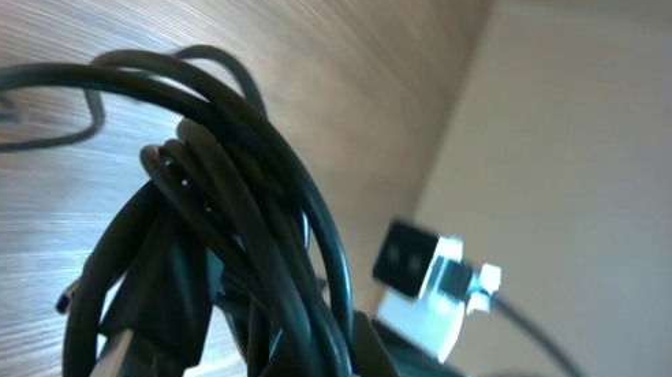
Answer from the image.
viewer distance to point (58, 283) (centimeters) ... 27.1
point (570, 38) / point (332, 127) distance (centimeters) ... 57.6
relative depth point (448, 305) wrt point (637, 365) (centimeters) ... -48.6
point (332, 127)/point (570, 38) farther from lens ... point (570, 38)
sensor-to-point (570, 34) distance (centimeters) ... 80.2
